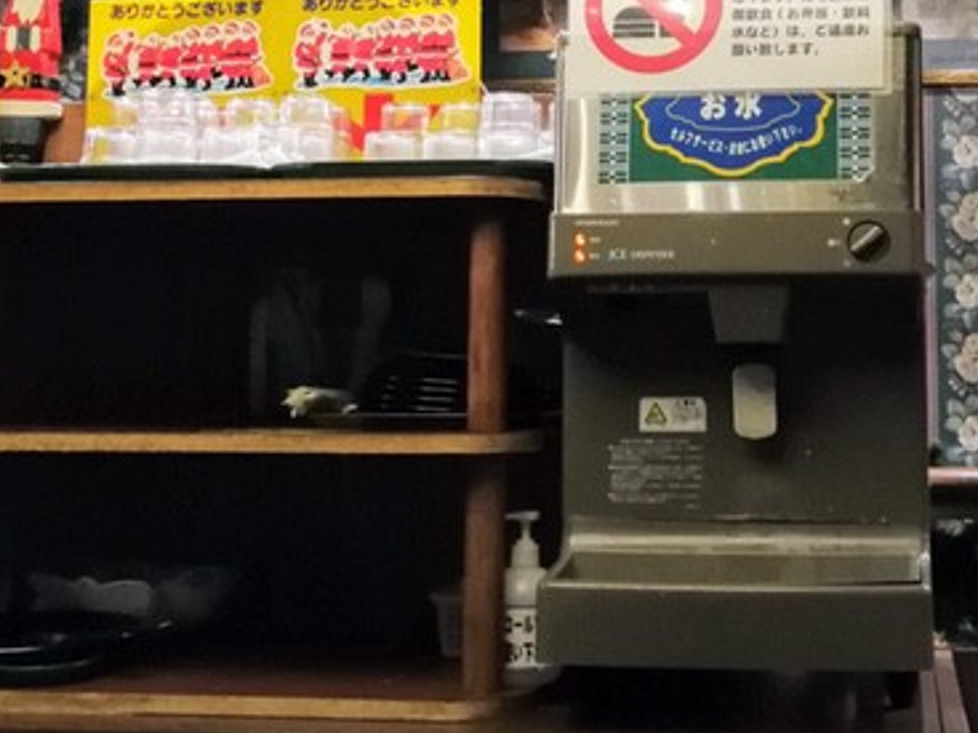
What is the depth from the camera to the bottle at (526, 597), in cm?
168.6
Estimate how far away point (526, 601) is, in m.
1.651
